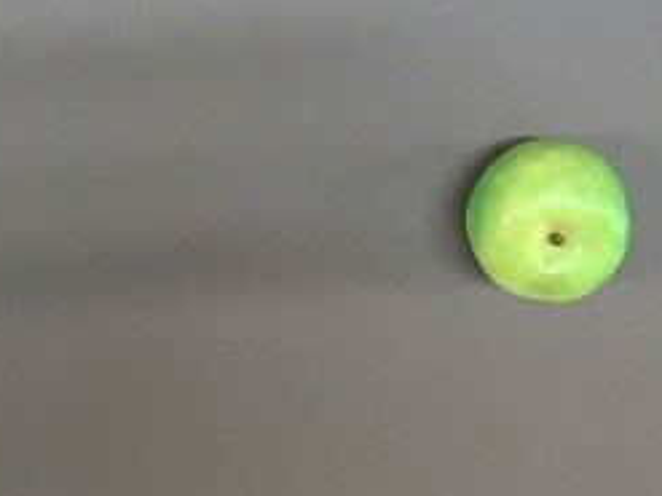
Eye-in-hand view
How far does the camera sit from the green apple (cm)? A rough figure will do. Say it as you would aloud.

fifty centimetres

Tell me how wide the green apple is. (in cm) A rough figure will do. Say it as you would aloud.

eight centimetres

